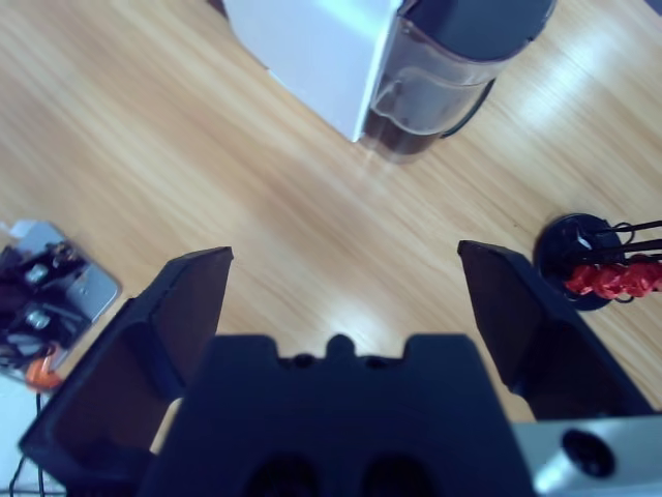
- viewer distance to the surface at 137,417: 7.4 centimeters
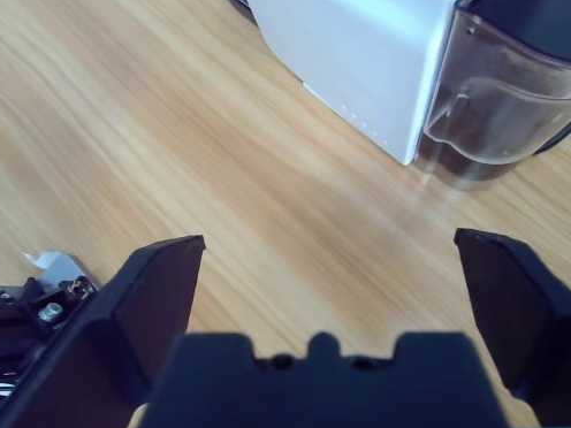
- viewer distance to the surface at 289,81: 34.1 centimeters
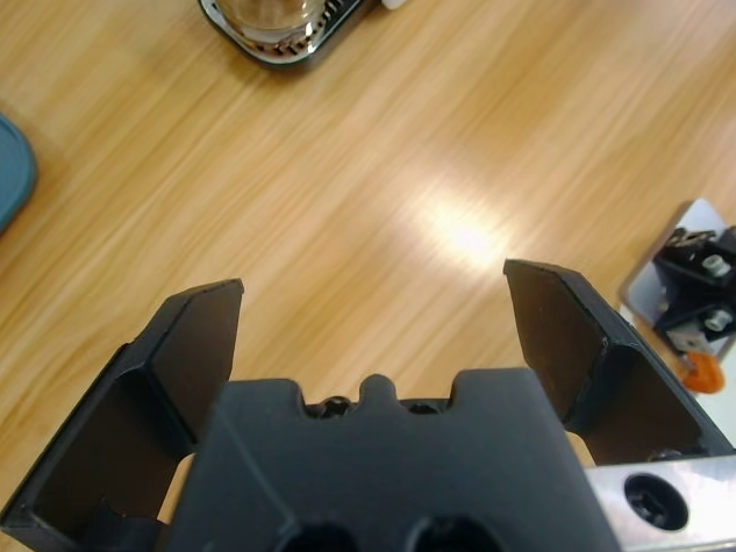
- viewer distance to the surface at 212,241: 23.7 centimeters
